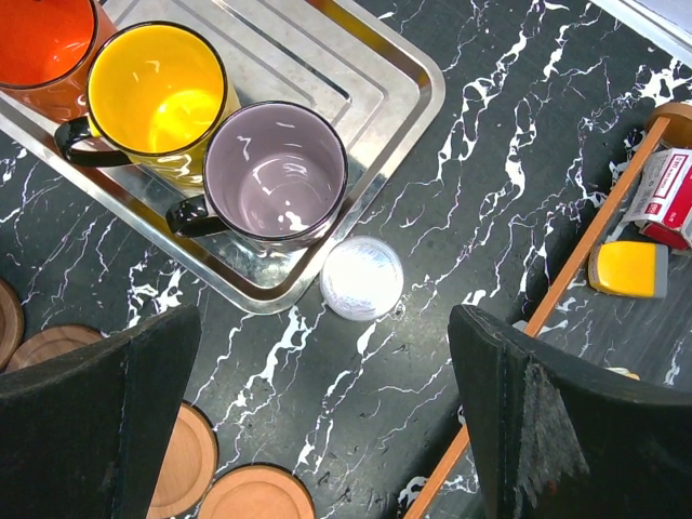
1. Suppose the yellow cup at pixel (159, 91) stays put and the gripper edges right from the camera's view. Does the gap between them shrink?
no
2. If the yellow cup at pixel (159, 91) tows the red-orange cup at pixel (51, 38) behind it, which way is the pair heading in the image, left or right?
right
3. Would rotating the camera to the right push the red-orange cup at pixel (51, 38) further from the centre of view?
yes
